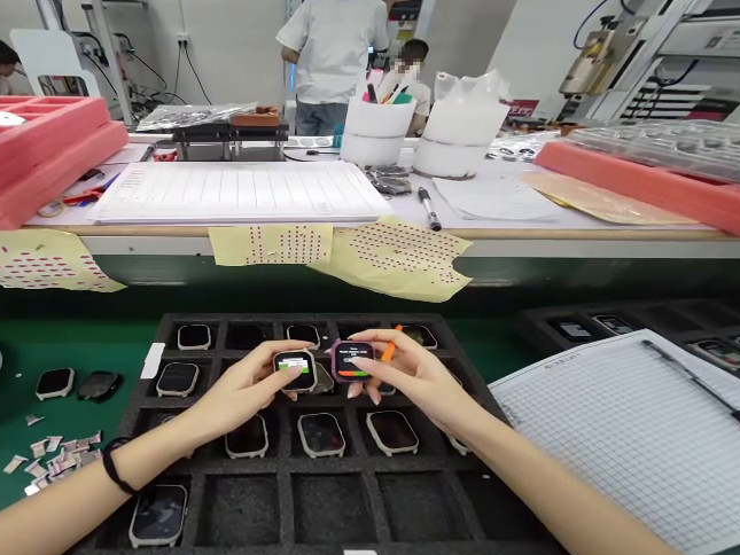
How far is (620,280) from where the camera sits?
1.621 metres

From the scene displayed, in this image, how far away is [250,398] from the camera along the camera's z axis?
278 mm

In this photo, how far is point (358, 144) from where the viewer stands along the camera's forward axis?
53.3cm

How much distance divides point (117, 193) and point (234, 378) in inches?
11.61

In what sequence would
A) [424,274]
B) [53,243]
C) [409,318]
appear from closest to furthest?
[53,243] < [424,274] < [409,318]

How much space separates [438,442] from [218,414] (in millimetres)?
208

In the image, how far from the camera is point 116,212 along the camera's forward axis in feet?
1.039

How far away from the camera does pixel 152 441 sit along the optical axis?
0.236m

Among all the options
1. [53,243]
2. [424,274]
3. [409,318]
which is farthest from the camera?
[409,318]

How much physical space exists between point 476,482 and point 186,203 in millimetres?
428

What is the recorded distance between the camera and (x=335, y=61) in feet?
6.321

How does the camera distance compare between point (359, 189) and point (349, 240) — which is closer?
point (349, 240)

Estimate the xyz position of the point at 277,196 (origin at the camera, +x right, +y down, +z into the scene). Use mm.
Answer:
(-102, -120, 398)

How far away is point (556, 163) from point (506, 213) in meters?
0.252

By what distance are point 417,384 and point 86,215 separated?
0.366 metres

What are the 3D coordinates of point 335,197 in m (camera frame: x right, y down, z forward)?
(-0.039, -0.119, 0.417)

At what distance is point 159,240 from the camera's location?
334 millimetres

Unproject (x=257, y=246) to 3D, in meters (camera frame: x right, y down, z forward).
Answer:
(-0.115, -0.044, 0.365)

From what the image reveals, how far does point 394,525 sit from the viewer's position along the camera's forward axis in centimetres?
28.8

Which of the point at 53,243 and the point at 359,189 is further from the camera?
the point at 359,189

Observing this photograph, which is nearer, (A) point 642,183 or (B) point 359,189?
(B) point 359,189

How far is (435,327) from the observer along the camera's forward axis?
1.652 ft

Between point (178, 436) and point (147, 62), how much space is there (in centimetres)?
333.5
